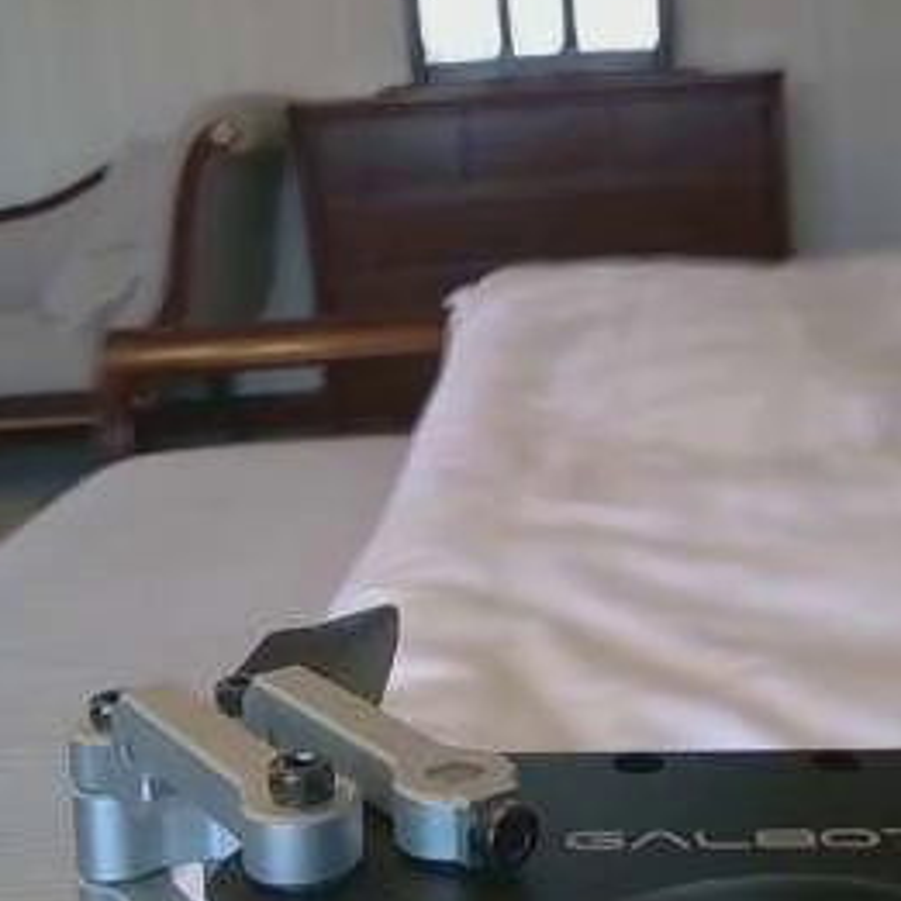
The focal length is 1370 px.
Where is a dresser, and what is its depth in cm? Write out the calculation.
Location: (436, 184)
Edges: (305, 215), (780, 145)
Apparent size = √((780 - 305)² + (215 - 145)²) = 480 px
Actual size ≈ 112.0 cm
Distance = focal length · actual size / apparent size = 1370 · 112.0 / 480 = 319.7 cm
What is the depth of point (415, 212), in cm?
318.5
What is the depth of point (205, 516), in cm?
141.1
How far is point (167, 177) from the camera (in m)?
2.972
